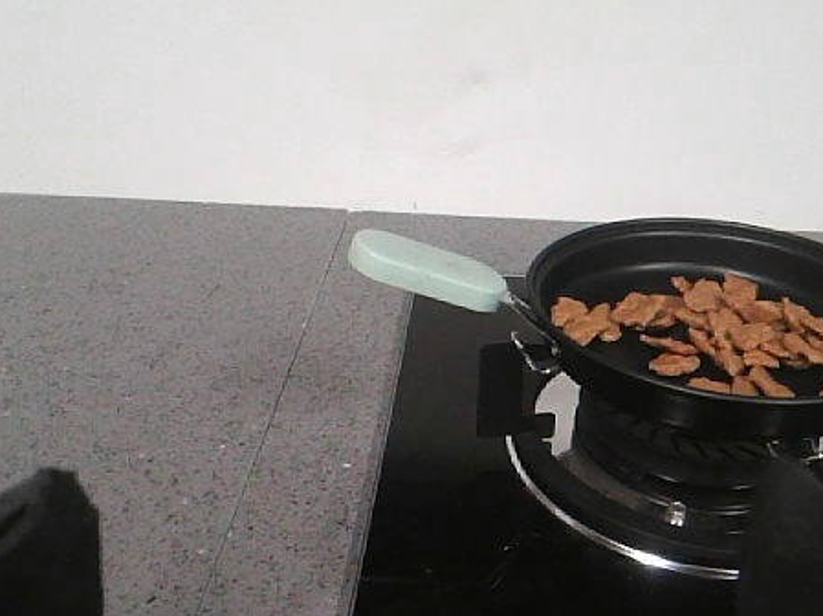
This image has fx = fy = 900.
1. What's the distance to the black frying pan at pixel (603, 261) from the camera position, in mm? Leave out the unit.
451
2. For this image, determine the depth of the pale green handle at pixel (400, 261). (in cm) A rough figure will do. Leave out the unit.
34
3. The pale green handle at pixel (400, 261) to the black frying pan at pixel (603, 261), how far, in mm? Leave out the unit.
144
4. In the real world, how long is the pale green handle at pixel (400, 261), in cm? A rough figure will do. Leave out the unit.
6
